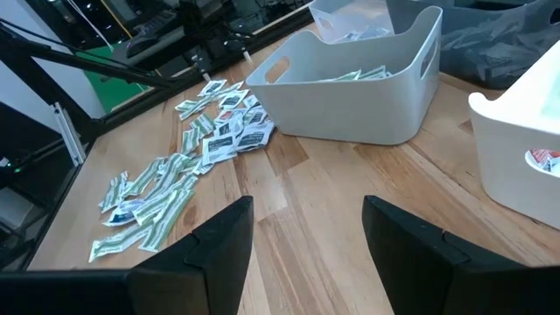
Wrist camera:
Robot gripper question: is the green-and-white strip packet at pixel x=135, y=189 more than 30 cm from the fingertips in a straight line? Yes.
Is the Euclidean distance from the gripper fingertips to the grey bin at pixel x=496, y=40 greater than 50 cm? No.
